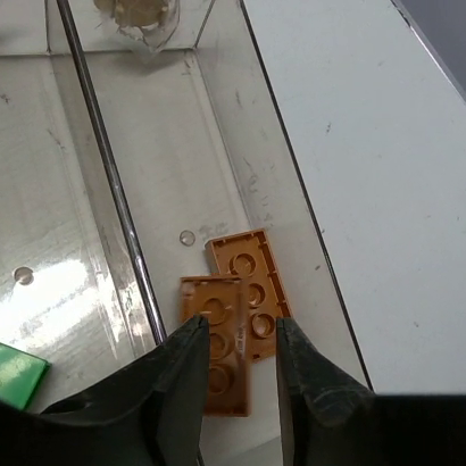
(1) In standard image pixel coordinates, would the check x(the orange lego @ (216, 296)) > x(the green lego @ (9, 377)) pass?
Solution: Yes
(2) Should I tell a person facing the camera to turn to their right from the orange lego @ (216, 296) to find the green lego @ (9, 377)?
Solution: Yes
